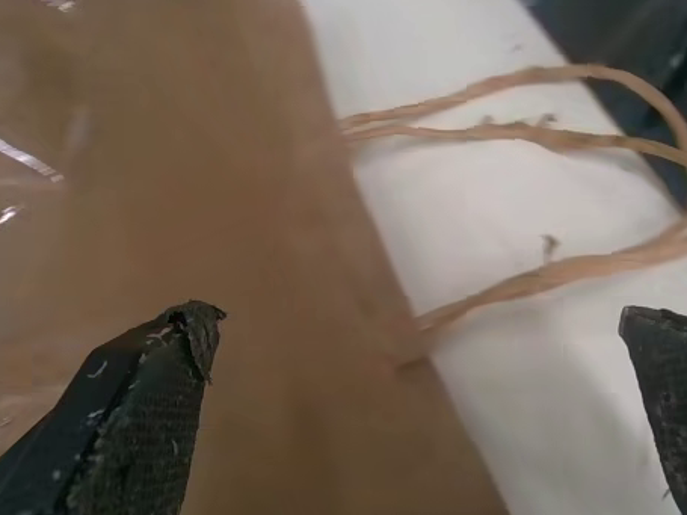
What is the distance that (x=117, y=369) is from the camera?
7.5 centimetres

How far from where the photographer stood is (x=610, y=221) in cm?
17.3

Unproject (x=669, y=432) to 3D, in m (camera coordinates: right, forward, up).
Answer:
(0.049, 0.085, -0.026)

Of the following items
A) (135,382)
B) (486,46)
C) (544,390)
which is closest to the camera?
(135,382)

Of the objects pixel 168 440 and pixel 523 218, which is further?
pixel 523 218

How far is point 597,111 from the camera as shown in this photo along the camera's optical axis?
7.34 inches

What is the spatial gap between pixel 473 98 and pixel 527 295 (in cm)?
7.0

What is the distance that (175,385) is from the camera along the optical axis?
0.281ft

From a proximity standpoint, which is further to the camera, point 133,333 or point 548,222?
point 548,222

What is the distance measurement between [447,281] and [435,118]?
5.8cm

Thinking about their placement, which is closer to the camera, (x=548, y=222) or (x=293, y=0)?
(x=548, y=222)

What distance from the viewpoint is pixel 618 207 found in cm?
17.4

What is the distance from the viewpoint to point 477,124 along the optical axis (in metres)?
0.197

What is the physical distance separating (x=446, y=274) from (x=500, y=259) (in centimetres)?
1.7

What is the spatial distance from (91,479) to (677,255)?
0.162m

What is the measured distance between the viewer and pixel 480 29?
20.6 centimetres

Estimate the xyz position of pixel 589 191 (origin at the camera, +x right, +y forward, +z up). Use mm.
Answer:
(75, 178, 20)

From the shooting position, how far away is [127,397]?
0.070 meters

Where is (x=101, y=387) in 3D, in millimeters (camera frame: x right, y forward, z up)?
(-29, 71, -16)

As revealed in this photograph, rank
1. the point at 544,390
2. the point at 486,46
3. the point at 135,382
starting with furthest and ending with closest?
the point at 486,46 → the point at 544,390 → the point at 135,382

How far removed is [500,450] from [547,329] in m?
0.037

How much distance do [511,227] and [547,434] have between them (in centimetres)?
6.3

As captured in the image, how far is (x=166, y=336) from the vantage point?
0.282ft
